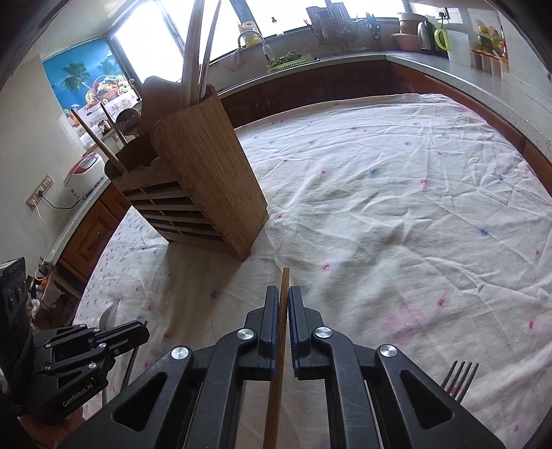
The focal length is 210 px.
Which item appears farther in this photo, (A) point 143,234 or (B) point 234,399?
(A) point 143,234

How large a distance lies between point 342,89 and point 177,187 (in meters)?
1.102

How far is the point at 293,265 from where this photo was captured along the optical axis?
0.557ft

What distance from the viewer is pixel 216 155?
0.474 ft

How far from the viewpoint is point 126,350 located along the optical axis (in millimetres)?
123

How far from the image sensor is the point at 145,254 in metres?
0.261

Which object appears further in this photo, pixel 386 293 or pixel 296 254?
pixel 296 254

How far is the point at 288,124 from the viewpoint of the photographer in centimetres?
36.3

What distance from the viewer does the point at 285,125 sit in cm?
36.6

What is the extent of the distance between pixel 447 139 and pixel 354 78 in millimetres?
908

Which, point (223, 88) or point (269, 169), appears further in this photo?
point (223, 88)

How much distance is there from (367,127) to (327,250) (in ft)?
0.745

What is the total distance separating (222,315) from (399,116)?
0.376 meters

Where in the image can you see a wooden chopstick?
(278, 363)

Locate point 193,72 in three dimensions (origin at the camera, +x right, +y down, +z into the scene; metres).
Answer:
(-0.060, -0.113, 0.104)

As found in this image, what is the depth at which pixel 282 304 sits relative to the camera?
116 mm

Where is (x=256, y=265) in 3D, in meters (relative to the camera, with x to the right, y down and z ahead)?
(-0.021, 0.024, 0.183)

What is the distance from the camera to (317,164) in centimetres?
24.9
